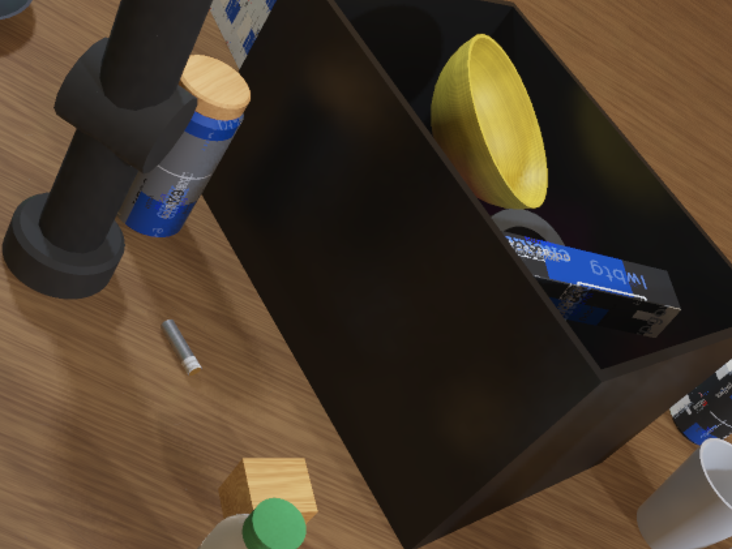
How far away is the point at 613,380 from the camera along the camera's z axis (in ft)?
1.732

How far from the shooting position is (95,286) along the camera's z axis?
0.648 m

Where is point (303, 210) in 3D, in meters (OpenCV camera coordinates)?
(-0.047, -0.049, 0.693)

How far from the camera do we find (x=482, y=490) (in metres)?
0.600

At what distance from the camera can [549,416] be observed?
1.783 feet

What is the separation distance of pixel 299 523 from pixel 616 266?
346 millimetres

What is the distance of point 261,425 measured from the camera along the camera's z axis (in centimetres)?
65.9

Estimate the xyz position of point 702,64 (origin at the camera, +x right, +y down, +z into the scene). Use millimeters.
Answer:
(698, -436, 1839)

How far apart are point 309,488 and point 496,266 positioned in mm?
189

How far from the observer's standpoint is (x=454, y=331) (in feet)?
1.946

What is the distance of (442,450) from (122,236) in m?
0.276

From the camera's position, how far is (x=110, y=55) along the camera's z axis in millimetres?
527

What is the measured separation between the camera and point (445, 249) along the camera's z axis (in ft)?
1.942
